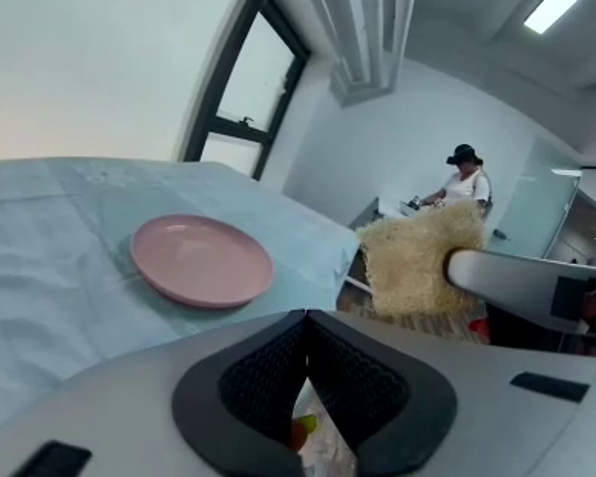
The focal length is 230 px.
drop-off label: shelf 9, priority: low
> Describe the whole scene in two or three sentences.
A round pink plate sits on a table covered with a pale blue cloth, with a black gripper in the foreground. To the right, a light-coloured arm holds a thin, rough, yellowish piece of material. Behind it, a person in a dark hat and white top is in a white-walled room with a dark-framed window.
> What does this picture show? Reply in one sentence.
It shows a gripper's view of an indoor workspace with a pink plate on a cloth-covered table, a tan fibrous pad held at the right, and a person in the background.
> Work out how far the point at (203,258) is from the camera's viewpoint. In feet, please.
1.4 ft
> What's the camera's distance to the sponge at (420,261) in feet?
0.5 ft
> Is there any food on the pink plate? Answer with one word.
No
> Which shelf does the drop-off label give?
Shelf 9
